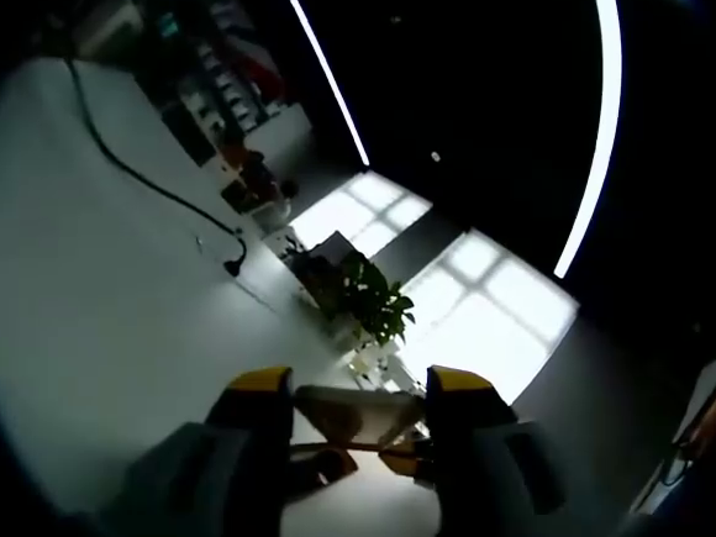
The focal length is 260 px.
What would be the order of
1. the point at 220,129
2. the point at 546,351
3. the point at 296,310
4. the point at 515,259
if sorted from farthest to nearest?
the point at 515,259, the point at 220,129, the point at 546,351, the point at 296,310

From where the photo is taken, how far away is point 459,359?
2.255m

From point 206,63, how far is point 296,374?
4834 millimetres

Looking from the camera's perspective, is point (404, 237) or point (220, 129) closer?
point (220, 129)

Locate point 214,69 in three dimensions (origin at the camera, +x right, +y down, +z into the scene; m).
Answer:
(-2.445, -3.263, 2.841)

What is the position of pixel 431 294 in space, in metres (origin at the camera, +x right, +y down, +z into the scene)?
(0.801, 0.288, 2.744)

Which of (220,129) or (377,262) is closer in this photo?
(220,129)

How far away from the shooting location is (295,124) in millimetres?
4407

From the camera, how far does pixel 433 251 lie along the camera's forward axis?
9.975 ft

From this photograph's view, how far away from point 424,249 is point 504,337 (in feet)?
4.708

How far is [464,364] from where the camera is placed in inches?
86.86

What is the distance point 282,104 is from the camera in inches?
157.95

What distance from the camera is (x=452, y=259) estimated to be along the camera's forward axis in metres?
2.888

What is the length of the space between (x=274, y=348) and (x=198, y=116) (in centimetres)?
285.6

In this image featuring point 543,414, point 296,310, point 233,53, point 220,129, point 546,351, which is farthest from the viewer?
point 233,53

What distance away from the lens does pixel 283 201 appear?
2679 mm

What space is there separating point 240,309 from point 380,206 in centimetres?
361.1

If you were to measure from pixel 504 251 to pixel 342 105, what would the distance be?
2967mm

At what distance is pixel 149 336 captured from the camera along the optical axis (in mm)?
156

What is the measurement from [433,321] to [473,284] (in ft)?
1.968

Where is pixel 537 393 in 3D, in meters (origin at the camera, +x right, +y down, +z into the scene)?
(1.658, 1.196, 1.771)

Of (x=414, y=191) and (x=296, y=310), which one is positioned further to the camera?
(x=414, y=191)

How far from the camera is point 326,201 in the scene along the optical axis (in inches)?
168.84
